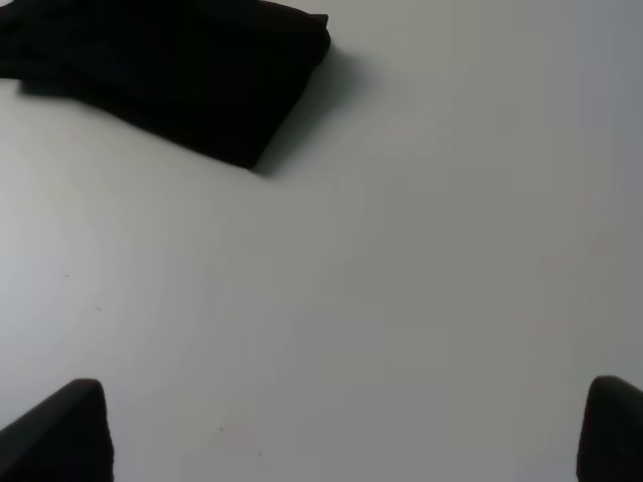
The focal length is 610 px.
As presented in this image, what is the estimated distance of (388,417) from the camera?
14.11 inches

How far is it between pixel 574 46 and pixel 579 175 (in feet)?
0.428

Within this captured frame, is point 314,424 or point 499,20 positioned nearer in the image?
point 314,424

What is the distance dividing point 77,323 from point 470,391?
0.823 ft

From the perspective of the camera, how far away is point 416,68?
0.499 m

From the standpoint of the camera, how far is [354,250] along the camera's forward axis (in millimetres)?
417

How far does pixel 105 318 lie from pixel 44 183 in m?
0.128

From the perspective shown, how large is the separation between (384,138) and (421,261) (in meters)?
0.110

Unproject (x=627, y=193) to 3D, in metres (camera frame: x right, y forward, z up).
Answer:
(0.211, 0.430, 0.035)

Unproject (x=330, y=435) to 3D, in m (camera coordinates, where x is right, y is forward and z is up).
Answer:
(0.004, 0.355, -0.111)

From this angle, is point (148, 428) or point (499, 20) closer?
point (148, 428)

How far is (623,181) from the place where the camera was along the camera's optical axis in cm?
43.5

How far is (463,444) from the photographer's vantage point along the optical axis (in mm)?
349

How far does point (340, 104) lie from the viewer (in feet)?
1.589

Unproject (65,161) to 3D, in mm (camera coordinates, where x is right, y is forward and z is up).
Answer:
(-195, 467, 62)

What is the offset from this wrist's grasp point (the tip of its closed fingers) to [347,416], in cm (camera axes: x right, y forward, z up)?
(1.1, 23.9, -7.2)

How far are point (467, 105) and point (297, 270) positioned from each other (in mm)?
191

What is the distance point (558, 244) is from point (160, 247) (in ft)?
0.886

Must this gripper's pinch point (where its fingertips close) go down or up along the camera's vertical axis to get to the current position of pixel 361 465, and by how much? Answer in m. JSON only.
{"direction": "down", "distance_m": 0.095}

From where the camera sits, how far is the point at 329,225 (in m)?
0.429

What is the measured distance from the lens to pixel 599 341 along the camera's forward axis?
37.6 centimetres

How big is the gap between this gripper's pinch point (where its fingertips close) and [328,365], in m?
0.260

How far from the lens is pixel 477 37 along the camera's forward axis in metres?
0.513

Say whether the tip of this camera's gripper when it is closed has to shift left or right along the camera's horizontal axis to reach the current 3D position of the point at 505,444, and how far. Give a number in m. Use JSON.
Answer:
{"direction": "right", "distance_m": 0.100}
